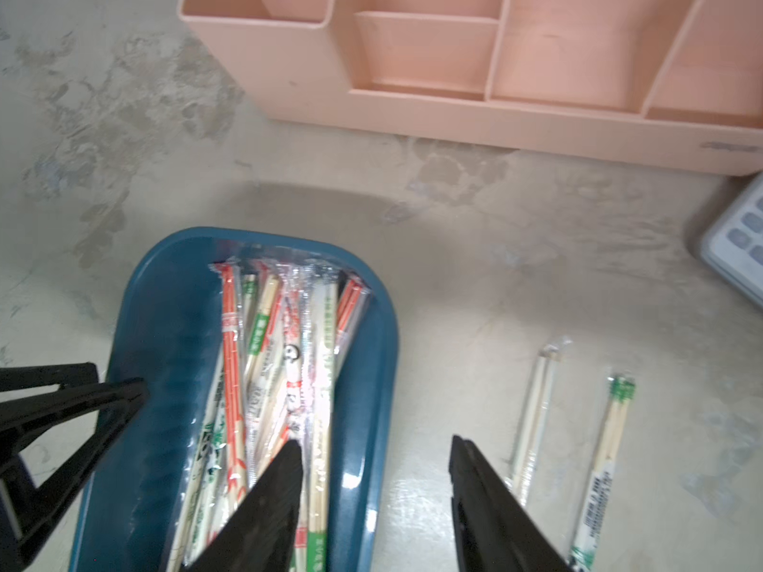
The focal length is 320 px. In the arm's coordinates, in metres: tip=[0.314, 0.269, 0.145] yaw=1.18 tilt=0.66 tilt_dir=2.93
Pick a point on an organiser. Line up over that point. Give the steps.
Organiser: pixel (470, 113)
Where the gripper would land: (404, 399)
Offset right in the image ≈ 0.043 m
Offset up in the image ≈ 0.163 m
Image right, in the arm's axes = (cos(yaw), sin(yaw)) = (cos(1.18), sin(1.18)) = (0.381, 0.925)
Image up, in the arm's axes = (-sin(yaw), cos(yaw)) = (-0.925, 0.381)
Move = offset right · image right + offset up · image up = 0.043 · (0.381, 0.925) + 0.163 · (-0.925, 0.381) = (-0.134, 0.102) m
New position = tip + move = (0.314, 0.269) + (-0.134, 0.102) = (0.180, 0.371) m
Length of the move = √((-0.134)² + 0.102²) = 0.168 m
Lined up already (within 0.02 m)? 0.168 ≥ 0.02, so no
